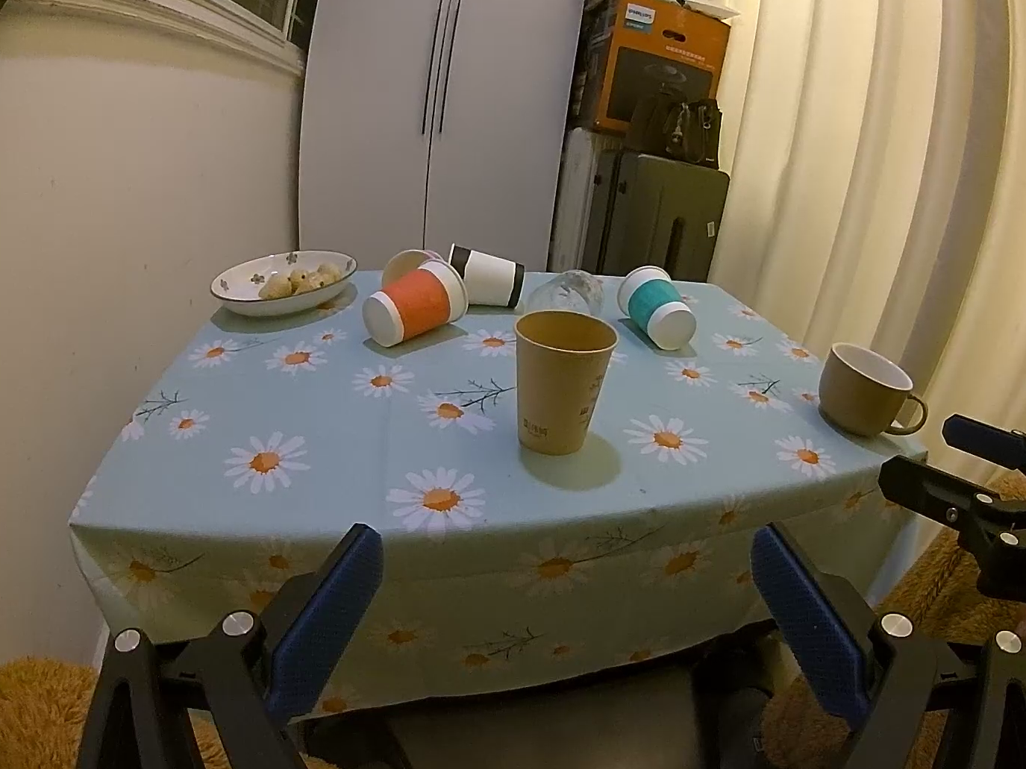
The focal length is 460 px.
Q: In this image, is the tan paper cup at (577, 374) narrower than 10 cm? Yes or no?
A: Yes
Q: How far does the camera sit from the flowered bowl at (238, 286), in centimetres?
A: I'd estimate 49.9 cm.
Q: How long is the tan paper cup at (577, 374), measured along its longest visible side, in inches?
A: Estimated 4.1 in.
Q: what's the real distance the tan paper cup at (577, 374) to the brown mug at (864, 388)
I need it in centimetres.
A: It comes to 29.7 cm.
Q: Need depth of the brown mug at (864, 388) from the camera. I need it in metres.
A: 0.386 m, roughly.
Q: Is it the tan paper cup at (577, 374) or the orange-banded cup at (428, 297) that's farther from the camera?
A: The orange-banded cup is farther.
